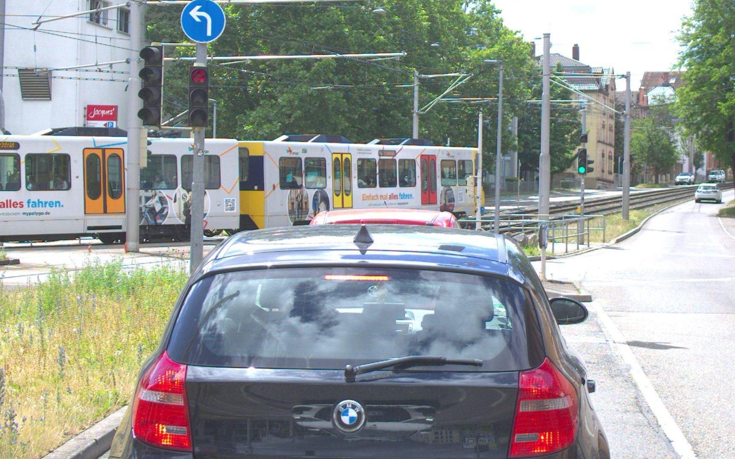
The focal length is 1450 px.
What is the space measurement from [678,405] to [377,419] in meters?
7.42

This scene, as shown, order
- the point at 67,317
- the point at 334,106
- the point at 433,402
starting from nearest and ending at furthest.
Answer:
1. the point at 433,402
2. the point at 67,317
3. the point at 334,106

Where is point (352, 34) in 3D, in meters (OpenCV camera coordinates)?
(-0.73, -9.66, 72.35)

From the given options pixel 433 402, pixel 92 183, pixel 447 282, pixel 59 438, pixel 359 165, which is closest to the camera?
pixel 433 402

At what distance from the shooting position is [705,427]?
10.1m

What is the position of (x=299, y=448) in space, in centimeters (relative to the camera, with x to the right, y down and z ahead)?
(-20, 65, 434)

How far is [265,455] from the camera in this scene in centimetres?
435

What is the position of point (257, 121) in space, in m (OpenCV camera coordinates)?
(-5.50, -5.39, 73.00)

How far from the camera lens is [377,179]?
183 ft

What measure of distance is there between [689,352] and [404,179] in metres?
43.0

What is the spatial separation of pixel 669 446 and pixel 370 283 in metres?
5.04

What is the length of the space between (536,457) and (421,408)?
99cm

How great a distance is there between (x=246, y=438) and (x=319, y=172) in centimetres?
4787

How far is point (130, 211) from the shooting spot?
4594 cm

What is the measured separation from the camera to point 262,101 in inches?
3081

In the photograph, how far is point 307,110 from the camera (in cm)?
7082

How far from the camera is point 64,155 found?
4699 cm

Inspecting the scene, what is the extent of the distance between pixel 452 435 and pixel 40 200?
40856 mm

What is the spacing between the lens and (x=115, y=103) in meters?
71.0

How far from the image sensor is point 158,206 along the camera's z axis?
4661 centimetres

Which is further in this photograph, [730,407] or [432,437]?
[730,407]

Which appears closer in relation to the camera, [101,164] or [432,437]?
[432,437]

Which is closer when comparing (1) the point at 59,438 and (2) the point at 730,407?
(1) the point at 59,438
